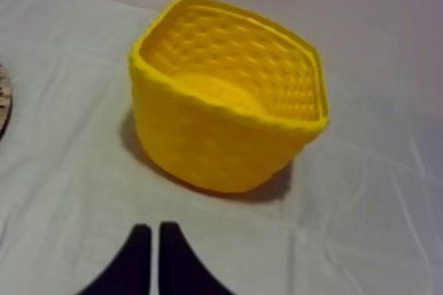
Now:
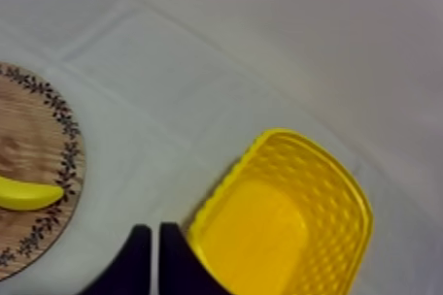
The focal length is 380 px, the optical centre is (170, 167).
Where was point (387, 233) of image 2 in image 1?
[342, 105]
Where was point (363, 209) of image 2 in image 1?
[302, 48]
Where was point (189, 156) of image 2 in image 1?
[115, 68]
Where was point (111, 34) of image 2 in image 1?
[16, 7]
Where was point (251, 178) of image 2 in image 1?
[182, 70]
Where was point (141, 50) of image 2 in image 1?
[46, 12]
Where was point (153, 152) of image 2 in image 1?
[77, 71]
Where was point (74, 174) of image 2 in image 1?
[1, 93]
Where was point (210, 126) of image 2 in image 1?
[128, 47]
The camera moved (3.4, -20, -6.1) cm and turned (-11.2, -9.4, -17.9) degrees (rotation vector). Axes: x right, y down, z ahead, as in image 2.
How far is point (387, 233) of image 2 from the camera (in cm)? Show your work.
In image 1: (342, 105)
Lens distortion: too large to triangulate
Depth ≈ 52.8 cm
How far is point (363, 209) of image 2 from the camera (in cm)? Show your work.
In image 1: (302, 48)
Lens distortion: too large to triangulate
Depth ≈ 41.0 cm
